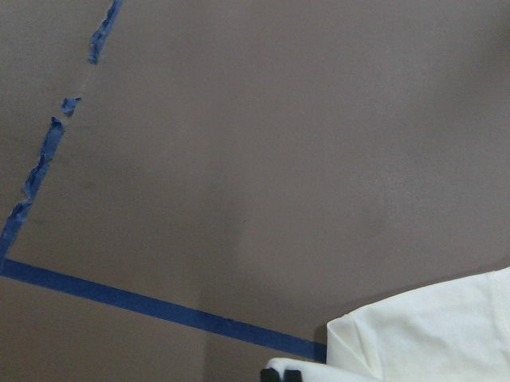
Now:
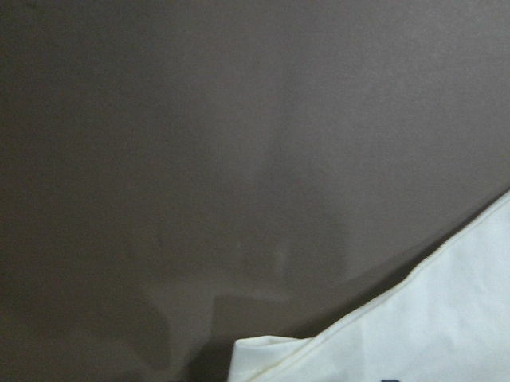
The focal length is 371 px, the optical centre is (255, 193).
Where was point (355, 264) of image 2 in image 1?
out of view
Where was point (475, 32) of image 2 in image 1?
out of view
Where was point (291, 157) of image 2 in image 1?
out of view
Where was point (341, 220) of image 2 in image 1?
out of view
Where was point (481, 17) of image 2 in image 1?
out of view
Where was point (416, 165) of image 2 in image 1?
out of view
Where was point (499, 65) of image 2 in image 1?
out of view
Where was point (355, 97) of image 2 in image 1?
out of view
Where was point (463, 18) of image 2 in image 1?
out of view
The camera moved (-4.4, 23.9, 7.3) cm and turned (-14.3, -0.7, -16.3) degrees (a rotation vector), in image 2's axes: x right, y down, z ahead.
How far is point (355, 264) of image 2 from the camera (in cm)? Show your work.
Same point in image 1: out of view, so can't triangulate
Depth by eye ≈ 19.3 cm
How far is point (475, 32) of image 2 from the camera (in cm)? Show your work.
Same point in image 1: out of view, so can't triangulate
Depth by eye ≈ 19.7 cm
